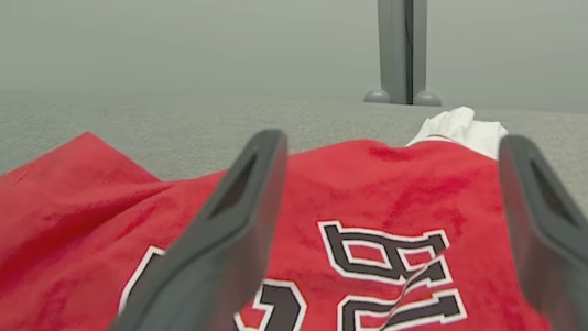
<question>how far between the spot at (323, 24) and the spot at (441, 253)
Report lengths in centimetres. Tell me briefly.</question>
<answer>The Euclidean distance from the spot at (323, 24) to the spot at (441, 253) measures 54.2 centimeters.</answer>
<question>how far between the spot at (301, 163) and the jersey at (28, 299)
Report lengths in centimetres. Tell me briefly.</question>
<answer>The Euclidean distance from the spot at (301, 163) to the jersey at (28, 299) measures 13.6 centimeters.</answer>
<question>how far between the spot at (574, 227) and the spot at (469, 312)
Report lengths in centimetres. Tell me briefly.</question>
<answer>The Euclidean distance from the spot at (574, 227) to the spot at (469, 312) measures 14.1 centimeters.</answer>
